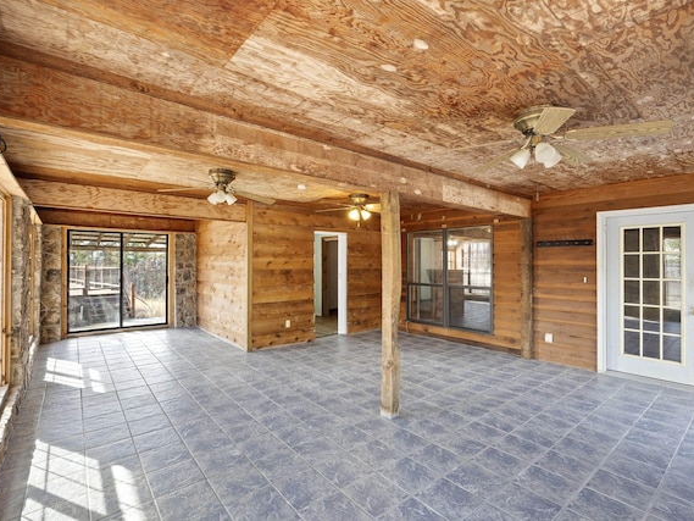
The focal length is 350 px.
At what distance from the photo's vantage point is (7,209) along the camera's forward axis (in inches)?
131

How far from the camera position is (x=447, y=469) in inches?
98.4

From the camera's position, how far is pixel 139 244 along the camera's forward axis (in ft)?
24.3

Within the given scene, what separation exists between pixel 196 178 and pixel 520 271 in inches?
190

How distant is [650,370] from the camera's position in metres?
4.42

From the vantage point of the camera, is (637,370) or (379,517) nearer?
(379,517)

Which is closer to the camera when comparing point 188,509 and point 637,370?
point 188,509

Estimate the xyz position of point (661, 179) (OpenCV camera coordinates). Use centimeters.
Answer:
(370, -95, 425)

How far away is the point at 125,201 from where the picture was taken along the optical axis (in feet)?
15.4

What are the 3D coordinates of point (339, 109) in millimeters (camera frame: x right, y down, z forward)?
(-50, -957, 2213)

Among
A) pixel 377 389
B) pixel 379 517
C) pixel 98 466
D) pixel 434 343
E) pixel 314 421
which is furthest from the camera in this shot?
pixel 434 343

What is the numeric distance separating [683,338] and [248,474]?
16.3 feet

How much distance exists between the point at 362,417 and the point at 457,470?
3.30 ft

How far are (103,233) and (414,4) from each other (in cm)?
764

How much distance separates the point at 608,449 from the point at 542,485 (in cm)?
88

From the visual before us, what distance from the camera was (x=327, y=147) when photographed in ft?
9.05

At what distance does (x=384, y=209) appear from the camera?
3.34 meters

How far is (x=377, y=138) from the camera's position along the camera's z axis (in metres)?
2.74

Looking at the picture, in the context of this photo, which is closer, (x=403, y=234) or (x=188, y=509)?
(x=188, y=509)

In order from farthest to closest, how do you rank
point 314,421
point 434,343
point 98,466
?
point 434,343 > point 314,421 > point 98,466

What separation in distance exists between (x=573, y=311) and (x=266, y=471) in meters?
4.56

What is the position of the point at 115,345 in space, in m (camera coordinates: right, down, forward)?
(-3.99, 1.47, 5.88)

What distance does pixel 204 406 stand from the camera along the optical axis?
11.4ft
